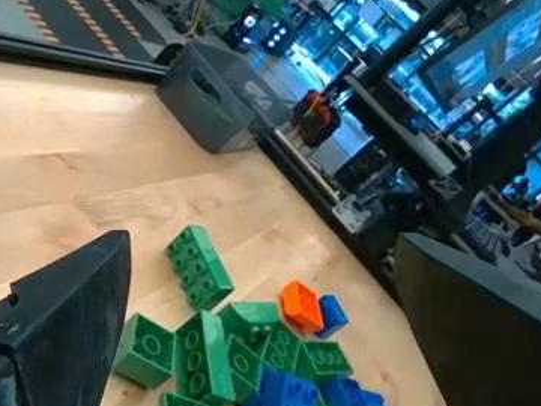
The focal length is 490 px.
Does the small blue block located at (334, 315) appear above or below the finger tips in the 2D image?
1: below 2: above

1

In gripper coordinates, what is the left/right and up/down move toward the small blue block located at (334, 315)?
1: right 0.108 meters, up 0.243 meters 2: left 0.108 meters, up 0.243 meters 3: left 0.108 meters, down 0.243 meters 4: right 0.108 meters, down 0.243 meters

4

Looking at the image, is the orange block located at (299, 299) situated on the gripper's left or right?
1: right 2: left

1

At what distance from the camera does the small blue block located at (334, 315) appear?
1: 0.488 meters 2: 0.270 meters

1

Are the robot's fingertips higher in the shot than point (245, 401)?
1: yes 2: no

1

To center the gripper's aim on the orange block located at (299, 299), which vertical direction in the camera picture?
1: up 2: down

2

